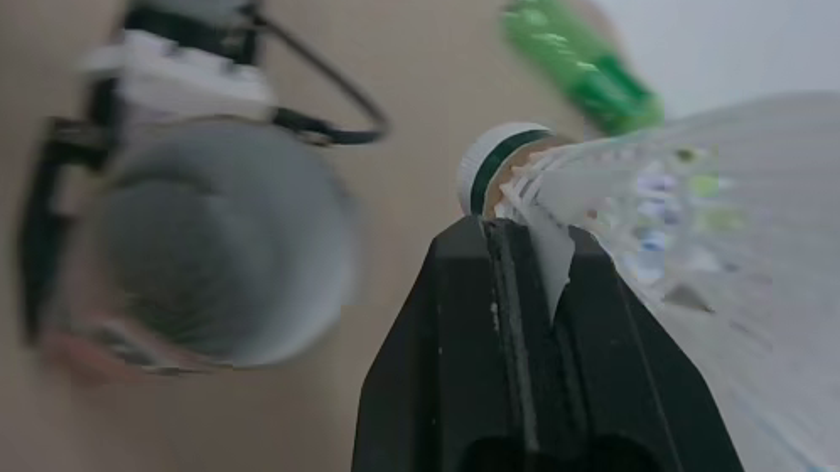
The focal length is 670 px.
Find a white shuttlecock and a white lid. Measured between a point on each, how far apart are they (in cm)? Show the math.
White shuttlecock: pixel (749, 262), depth: about 12.5 cm
White lid: pixel (479, 162), depth: about 12.2 cm
Difference in the image plane: about 5.5 cm
Depth difference = 12.5 - 12.2 = 0.3 cm
Straight-line distance = sqrt(difference in the image plane^2 + depth difference^2) = sqrt(5.5^2 + 0.3^2) = 5.5 cm
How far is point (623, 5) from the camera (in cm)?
85.4
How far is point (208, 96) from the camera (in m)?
0.24
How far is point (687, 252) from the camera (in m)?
0.12
